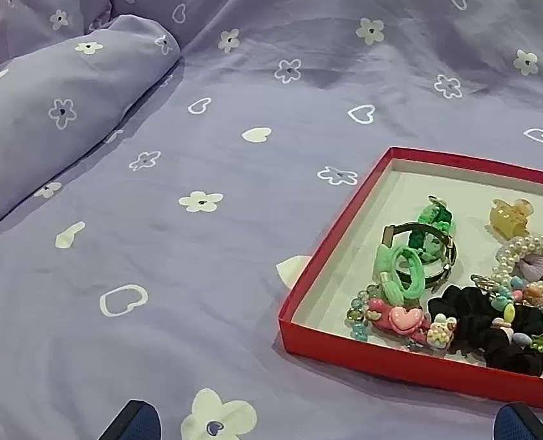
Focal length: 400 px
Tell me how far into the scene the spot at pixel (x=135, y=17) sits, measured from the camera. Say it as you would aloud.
Twenty-six inches.
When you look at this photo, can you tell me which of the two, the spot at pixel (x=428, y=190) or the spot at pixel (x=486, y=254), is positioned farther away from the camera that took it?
The spot at pixel (x=428, y=190).
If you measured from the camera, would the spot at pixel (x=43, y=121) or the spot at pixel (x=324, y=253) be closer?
The spot at pixel (x=324, y=253).
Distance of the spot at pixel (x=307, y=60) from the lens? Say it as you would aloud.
Twenty-three inches.
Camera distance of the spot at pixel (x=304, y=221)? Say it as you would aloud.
Fourteen inches.
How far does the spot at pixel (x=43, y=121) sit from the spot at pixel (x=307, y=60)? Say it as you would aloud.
Fifteen inches.
